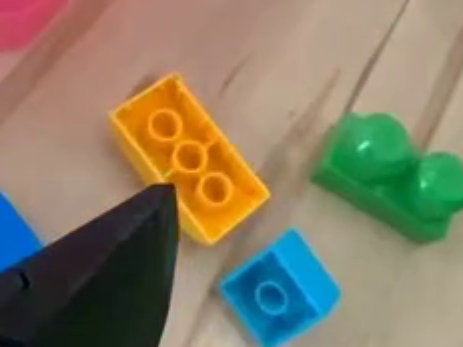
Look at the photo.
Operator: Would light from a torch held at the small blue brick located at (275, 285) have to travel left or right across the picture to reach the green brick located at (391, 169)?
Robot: Right.
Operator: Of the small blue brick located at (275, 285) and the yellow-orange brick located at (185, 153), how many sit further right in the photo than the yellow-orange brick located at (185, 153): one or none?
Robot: One.
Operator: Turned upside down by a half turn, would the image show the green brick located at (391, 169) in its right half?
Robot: No.
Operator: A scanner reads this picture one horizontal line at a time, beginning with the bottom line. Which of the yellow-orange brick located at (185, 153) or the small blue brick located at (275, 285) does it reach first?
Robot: The small blue brick.
